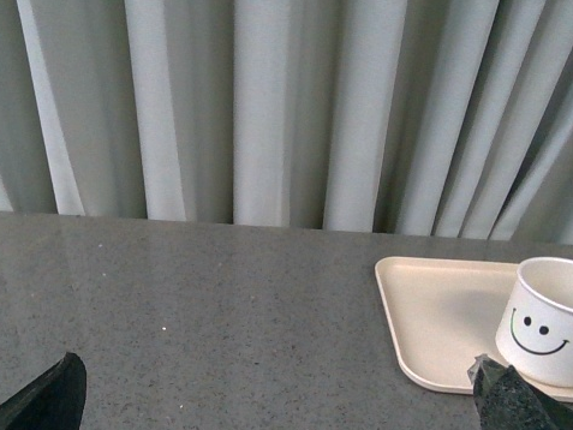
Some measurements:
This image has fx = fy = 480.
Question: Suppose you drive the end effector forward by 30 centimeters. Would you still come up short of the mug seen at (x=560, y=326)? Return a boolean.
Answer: false

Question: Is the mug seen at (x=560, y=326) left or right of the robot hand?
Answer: right

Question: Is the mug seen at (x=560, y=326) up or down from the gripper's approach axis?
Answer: down

